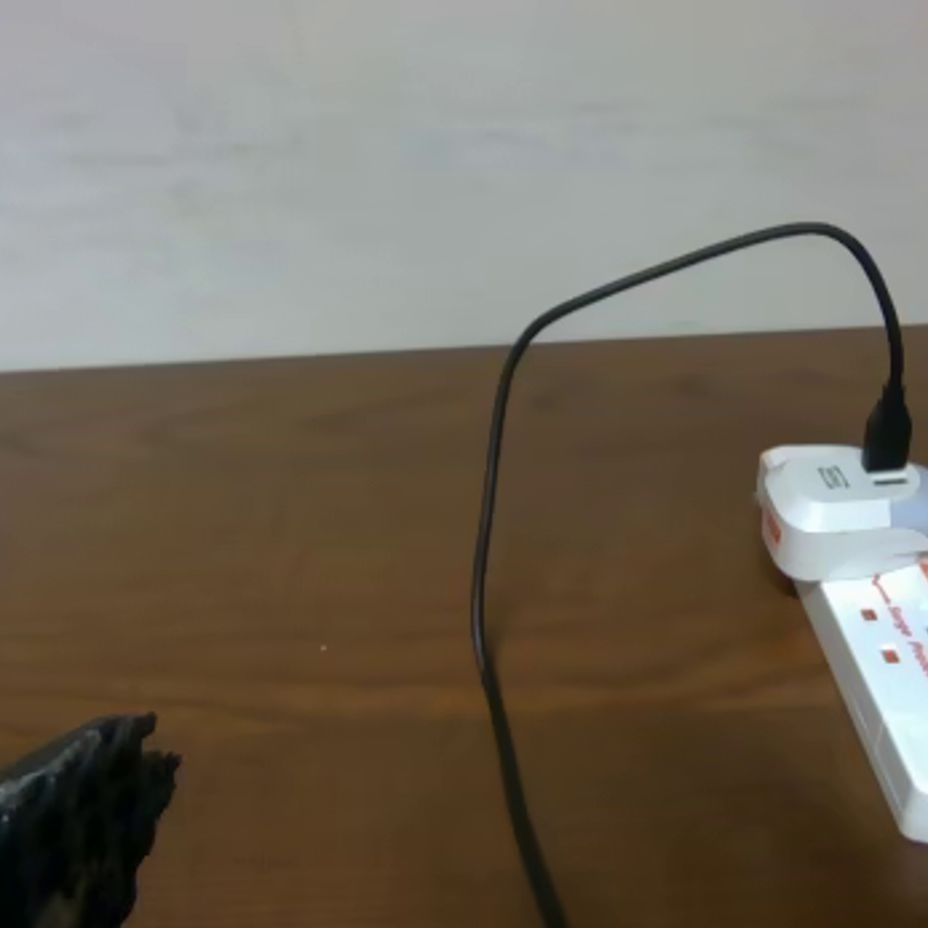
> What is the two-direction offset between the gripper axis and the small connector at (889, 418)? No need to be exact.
It's 12 cm right and 5 cm down.
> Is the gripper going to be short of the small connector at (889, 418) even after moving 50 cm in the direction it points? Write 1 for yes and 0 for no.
0
